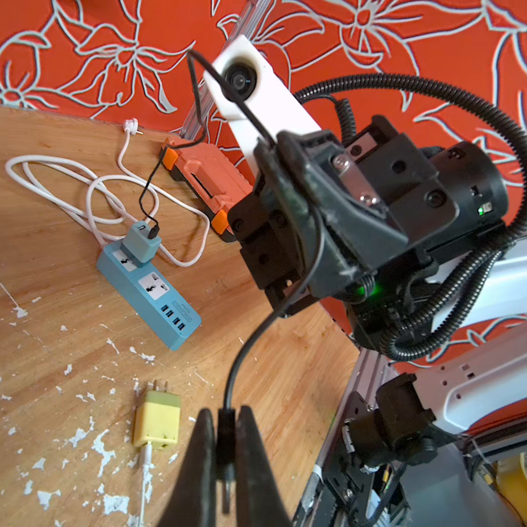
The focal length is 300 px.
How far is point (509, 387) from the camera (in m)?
0.318
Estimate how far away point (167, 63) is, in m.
0.707
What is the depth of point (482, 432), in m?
0.619
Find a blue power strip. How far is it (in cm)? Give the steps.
Location: (141, 284)
Edges: (106, 245), (188, 336)
Apparent span = √((188 - 106)² + (336 - 245)²) = 122 px
Real span ≈ 15.7 cm
Distance = focal length · real span / apparent span = 300 · 15.7 / 122 = 38.6 cm
